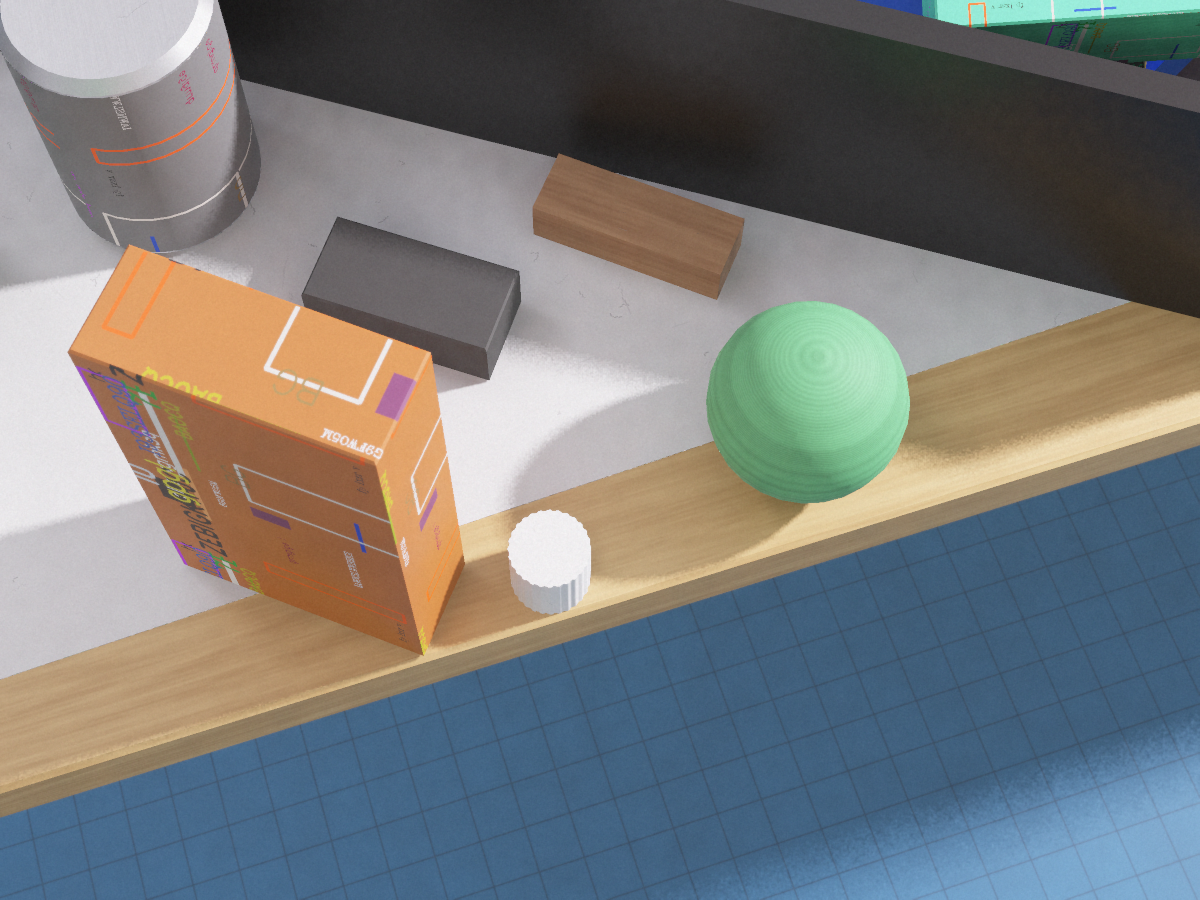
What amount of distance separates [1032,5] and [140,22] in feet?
0.969

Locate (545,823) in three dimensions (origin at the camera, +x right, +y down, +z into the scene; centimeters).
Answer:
(-4.0, 27.5, 137.8)

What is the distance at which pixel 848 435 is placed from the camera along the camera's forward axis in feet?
2.021

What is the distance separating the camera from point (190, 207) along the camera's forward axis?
0.683m

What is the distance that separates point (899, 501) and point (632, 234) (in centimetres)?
13.9

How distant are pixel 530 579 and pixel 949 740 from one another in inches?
33.36

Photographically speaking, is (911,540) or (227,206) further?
(911,540)

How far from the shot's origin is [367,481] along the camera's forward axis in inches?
20.00

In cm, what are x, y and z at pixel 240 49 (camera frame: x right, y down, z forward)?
(-13.9, -15.5, 72.2)

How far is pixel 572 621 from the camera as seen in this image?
0.659 metres

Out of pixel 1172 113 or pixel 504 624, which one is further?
pixel 504 624

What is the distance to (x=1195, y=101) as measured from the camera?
1.962 feet

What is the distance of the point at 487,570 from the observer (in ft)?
2.162

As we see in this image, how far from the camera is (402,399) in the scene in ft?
1.647

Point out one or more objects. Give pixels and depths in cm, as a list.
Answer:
- can (137,114): 62.5 cm
- box (416,295): 67.5 cm

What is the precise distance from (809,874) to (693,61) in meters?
0.852

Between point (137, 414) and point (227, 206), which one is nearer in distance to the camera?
point (137, 414)

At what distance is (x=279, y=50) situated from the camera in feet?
2.346
